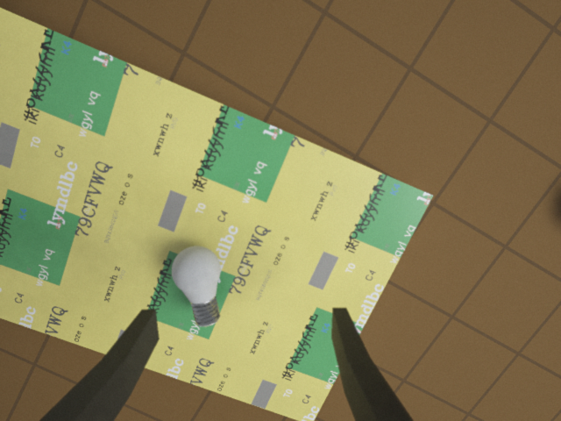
how far away is the bulb at pixel column 199, row 282 from the camera in this shot
(Unit: cm) Answer: 14.7 cm
how about the spot at pixel column 343, row 251, is it farther than 9 cm from the camera
Write 1 for yes and 0 for no. Answer: 1
How far away from the viewer does the book at pixel column 168, row 188 sit? (Unit: cm) Answer: 15.8 cm
Tell me the distance from the viewpoint to the spot at pixel column 78, row 57. (Unit: cm) Answer: 14.5 cm
Which one's nearer, the spot at pixel column 421, row 339 or the spot at pixel column 122, row 209? Answer: the spot at pixel column 122, row 209
I'd like to know how much farther the spot at pixel column 337, row 406 is than the spot at pixel column 8, row 178 from where the camera is. (Unit: cm) Answer: 7.1 cm
